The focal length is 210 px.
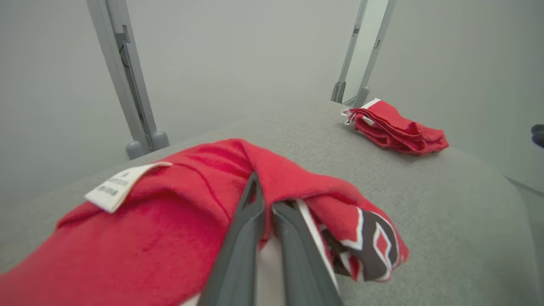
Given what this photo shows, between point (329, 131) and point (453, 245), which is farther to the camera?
point (329, 131)

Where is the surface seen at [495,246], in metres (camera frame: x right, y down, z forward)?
(0.271, 0.102, 0.238)

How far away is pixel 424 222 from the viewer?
24.6 centimetres

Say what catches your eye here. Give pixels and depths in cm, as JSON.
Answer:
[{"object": "garment", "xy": [178, 200], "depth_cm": 11.0}]

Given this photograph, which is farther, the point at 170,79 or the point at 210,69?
the point at 210,69

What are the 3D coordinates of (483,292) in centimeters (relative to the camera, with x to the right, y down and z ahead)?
(21.0, 12.9, 19.3)

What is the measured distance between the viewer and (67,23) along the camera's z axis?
0.35 meters

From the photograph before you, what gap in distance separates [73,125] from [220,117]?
0.39 metres

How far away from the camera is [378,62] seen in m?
0.96

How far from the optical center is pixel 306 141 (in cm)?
36.6

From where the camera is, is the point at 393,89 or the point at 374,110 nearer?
the point at 374,110

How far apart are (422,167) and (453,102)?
0.73 m

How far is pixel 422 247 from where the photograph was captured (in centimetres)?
21.9

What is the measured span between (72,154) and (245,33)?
21.61 inches

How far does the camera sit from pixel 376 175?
0.30 metres

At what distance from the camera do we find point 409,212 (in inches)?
10.06

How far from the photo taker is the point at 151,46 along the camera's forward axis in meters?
0.47

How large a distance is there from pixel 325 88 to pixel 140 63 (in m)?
0.88
